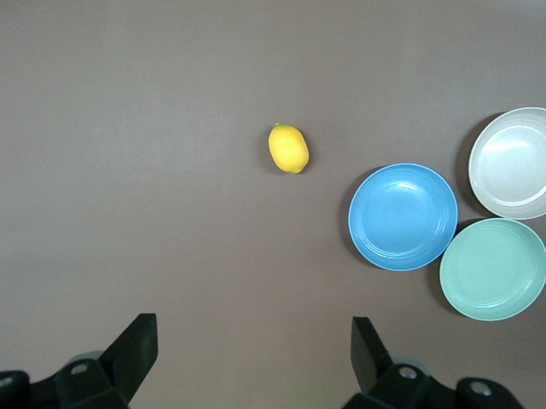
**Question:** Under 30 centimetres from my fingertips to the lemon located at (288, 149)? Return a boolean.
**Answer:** false

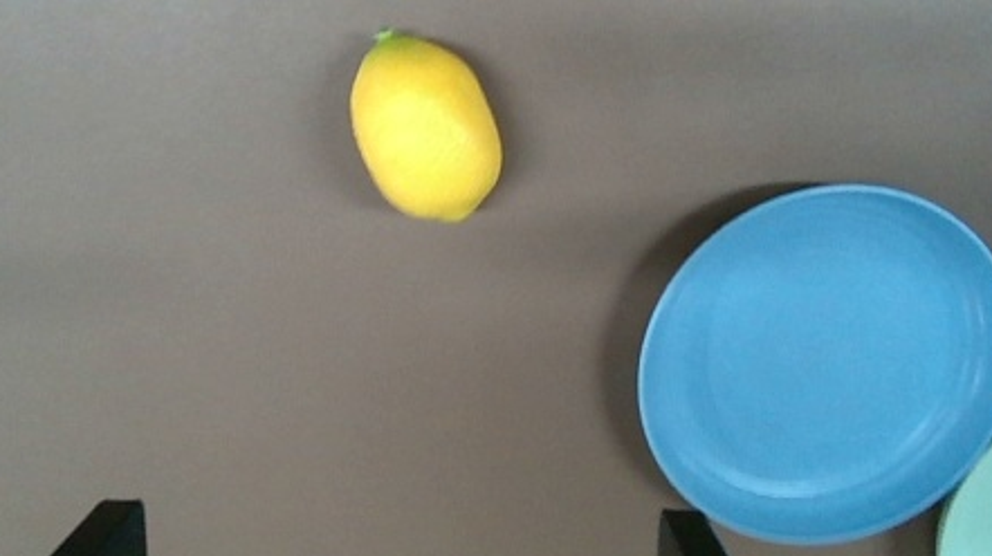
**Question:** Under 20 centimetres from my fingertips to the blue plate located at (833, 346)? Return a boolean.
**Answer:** false

